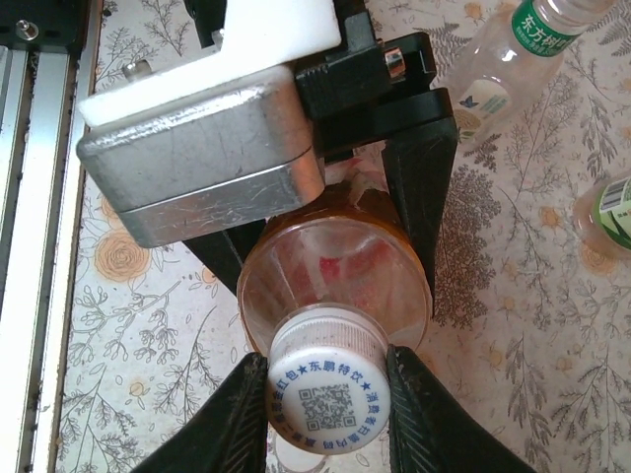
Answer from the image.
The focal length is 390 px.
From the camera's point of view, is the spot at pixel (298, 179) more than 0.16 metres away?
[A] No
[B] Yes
A
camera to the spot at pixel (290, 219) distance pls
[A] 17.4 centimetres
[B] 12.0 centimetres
B
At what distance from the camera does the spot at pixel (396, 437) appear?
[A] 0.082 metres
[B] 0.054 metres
A
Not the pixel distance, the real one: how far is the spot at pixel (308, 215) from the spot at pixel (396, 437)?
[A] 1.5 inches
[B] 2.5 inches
B
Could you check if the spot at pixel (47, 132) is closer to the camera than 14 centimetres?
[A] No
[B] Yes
A
